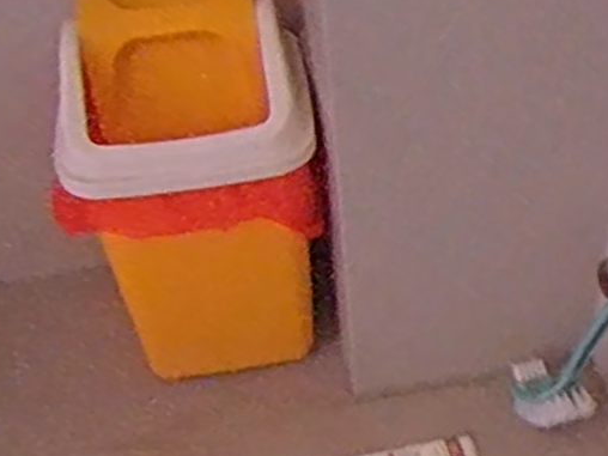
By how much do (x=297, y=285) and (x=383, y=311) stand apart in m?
0.09

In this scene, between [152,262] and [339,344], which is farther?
[339,344]

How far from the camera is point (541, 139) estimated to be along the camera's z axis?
3.018 feet

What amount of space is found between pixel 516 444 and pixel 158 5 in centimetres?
52.7

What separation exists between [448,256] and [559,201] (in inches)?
4.79

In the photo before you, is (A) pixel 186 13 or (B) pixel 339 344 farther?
(B) pixel 339 344

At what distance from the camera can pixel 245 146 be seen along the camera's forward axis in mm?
821

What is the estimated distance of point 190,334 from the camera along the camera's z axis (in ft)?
3.27

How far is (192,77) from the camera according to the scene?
34.56 inches

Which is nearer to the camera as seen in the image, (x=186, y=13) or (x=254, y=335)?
(x=186, y=13)

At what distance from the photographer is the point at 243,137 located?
817mm

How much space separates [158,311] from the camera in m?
0.97

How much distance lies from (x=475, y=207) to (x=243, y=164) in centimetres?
24.1

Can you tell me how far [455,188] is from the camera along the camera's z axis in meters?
0.93

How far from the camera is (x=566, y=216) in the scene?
3.000 ft

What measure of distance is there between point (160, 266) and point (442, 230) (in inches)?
10.78

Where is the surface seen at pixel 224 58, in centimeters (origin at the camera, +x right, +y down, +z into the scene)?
(-7.2, -15.4, 88.8)

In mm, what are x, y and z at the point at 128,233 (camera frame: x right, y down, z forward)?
(-156, 6, 873)

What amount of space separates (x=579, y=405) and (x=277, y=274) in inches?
12.57

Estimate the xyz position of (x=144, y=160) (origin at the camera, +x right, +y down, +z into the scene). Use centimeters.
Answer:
(-13.2, -5.6, 81.4)

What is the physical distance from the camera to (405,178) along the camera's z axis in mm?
920
